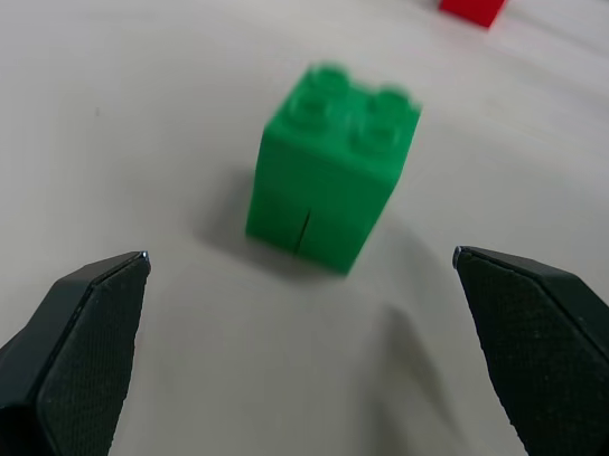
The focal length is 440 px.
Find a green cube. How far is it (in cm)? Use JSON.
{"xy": [335, 145], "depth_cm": 9.5}
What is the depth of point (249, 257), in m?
0.116
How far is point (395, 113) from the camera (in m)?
0.103
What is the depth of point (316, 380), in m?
0.097
